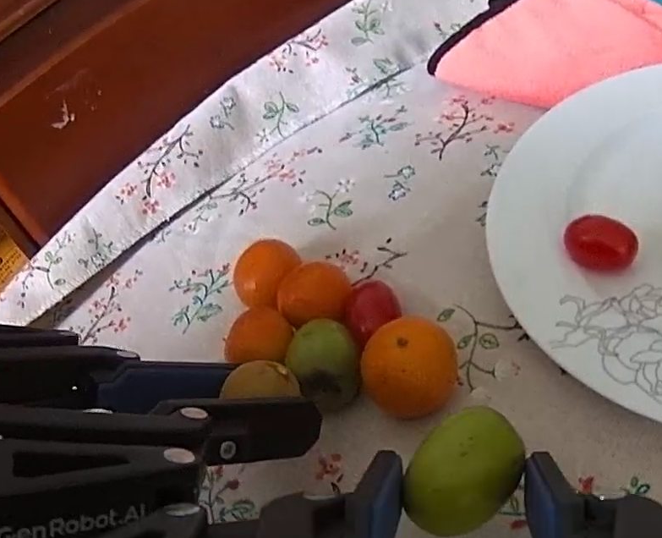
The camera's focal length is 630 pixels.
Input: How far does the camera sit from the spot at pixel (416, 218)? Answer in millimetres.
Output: Roughly 282 mm.
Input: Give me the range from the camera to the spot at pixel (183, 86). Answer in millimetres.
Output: Roughly 398 mm.
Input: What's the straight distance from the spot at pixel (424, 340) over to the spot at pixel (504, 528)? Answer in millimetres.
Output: Roughly 66 mm.
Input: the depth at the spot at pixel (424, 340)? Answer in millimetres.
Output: Roughly 202 mm.
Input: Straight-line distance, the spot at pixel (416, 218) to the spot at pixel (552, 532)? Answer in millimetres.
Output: Roughly 200 mm.
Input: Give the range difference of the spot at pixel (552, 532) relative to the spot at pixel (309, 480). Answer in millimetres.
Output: Roughly -118 mm.
